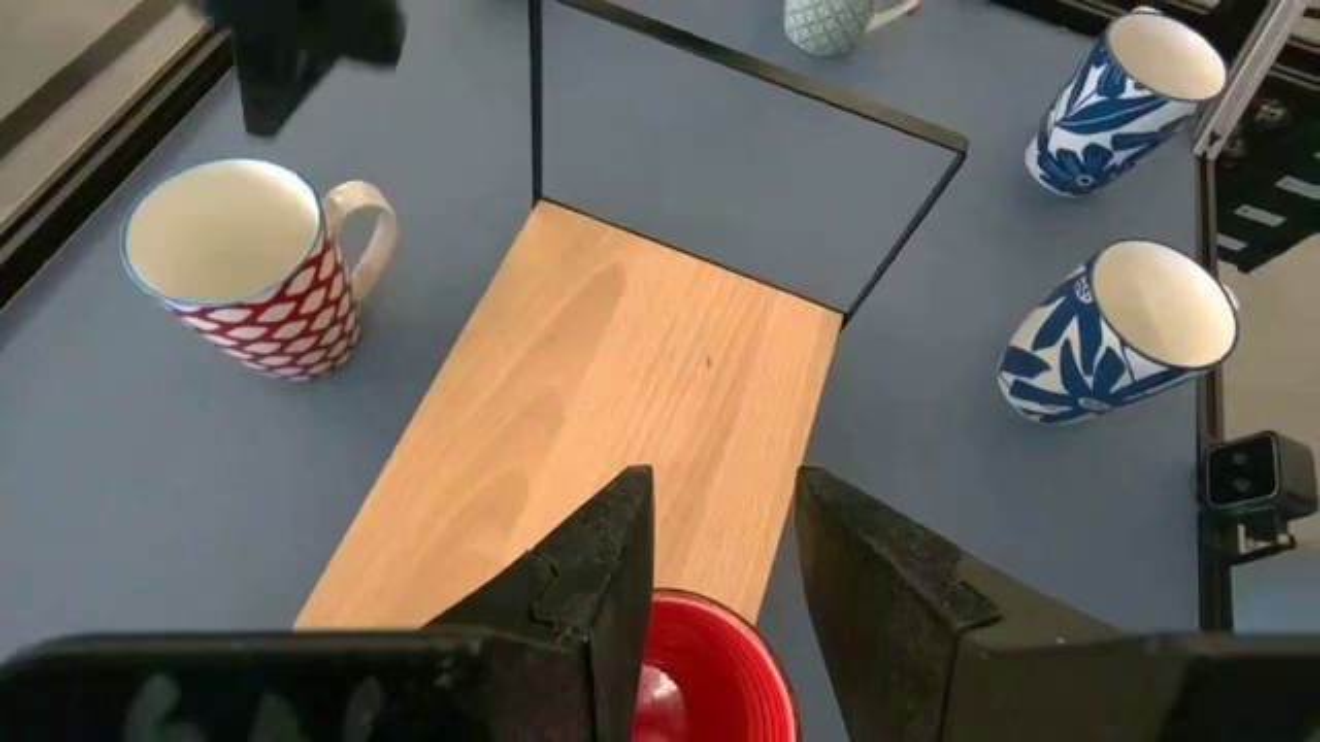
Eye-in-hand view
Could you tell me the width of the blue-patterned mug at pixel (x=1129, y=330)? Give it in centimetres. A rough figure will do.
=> roughly 8 centimetres
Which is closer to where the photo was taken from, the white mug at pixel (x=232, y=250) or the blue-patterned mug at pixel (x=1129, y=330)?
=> the white mug
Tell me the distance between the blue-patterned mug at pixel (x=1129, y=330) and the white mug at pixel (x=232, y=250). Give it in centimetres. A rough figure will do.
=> roughly 46 centimetres
